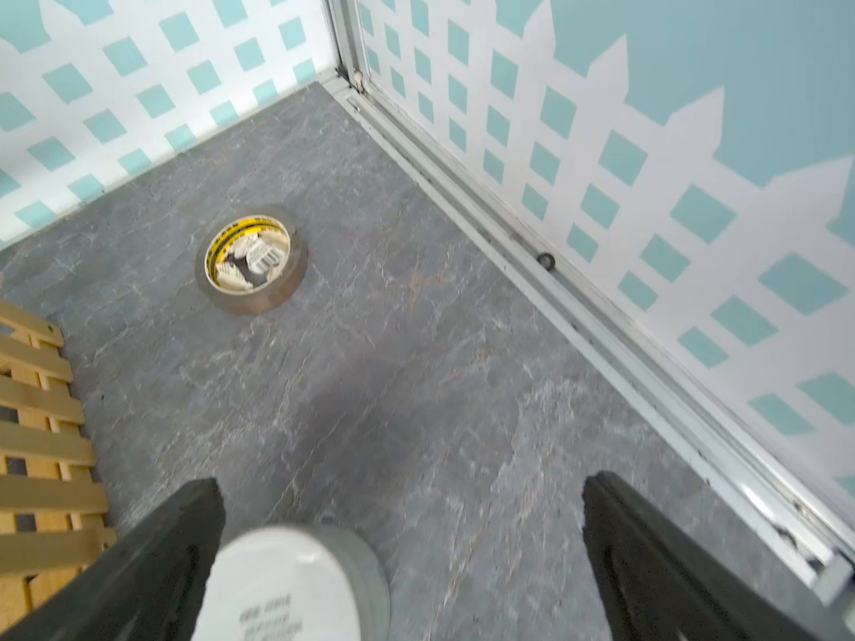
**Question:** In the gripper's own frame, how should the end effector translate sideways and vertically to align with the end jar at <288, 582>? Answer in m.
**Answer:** 0.051 left / 0.097 down

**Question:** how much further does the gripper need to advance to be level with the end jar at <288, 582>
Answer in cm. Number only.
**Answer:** 3.6

